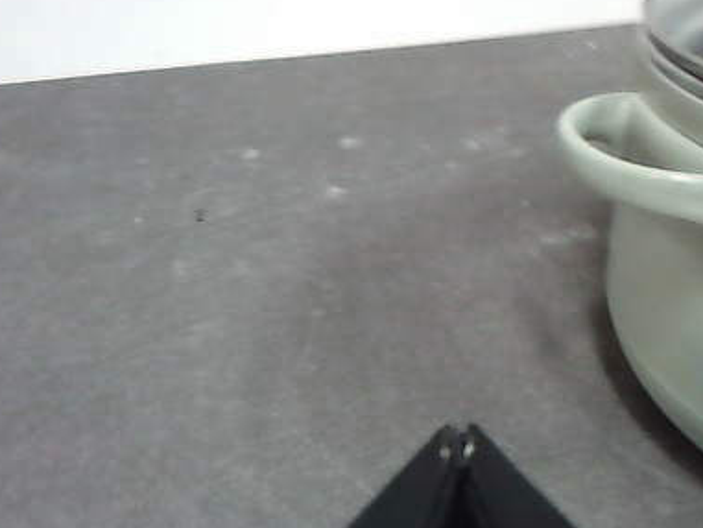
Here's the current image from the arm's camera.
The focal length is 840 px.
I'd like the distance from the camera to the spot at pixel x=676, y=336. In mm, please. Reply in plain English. I'd estimate 258 mm.
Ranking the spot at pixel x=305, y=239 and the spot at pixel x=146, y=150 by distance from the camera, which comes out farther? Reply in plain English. The spot at pixel x=146, y=150 sits farther back.
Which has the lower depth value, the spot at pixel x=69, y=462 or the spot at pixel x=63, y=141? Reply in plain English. Closer: the spot at pixel x=69, y=462
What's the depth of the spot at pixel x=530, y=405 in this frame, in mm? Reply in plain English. The camera is 319 mm from the spot at pixel x=530, y=405.
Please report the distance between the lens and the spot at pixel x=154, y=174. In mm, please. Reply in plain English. About 543 mm from the camera.
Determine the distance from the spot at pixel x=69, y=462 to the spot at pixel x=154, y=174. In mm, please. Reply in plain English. roughly 255 mm
